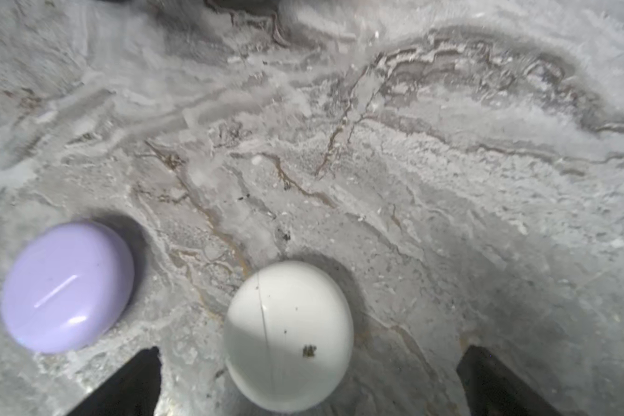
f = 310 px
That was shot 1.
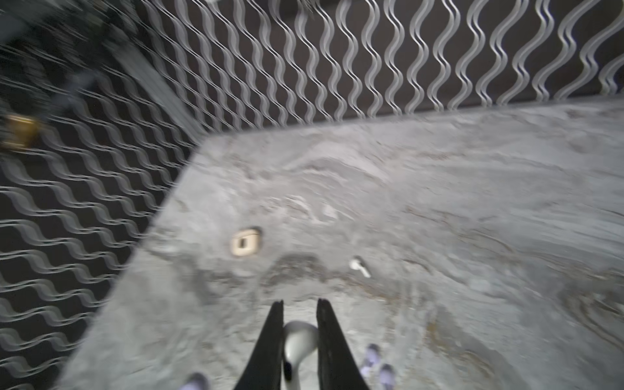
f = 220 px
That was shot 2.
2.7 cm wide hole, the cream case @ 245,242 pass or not nope
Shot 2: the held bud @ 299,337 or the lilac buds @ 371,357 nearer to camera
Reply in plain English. the held bud
